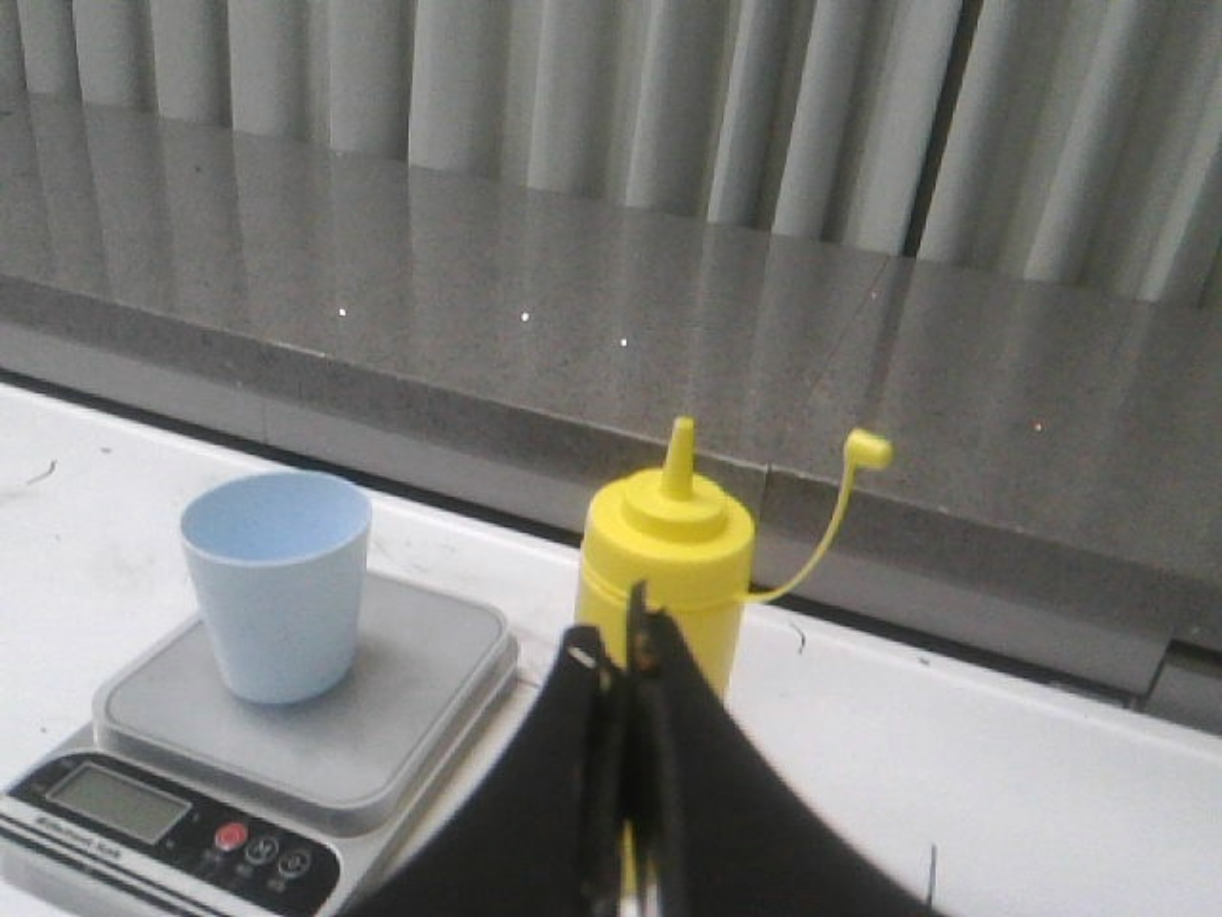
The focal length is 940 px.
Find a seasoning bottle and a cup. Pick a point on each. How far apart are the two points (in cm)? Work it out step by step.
Seasoning bottle: at (671, 554), depth: about 32.1 cm
Cup: at (277, 583), depth: about 36.5 cm
Offset in the image plane: about 15.0 cm
Depth offset = 36.5 - 32.1 = 4.4 cm
Total distance = sqrt(offset in the image plane^2 + depth offset^2) = sqrt(15.0^2 + 4.4^2) = 15.6 cm
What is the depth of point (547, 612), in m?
0.550
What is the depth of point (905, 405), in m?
0.650
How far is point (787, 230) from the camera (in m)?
1.144
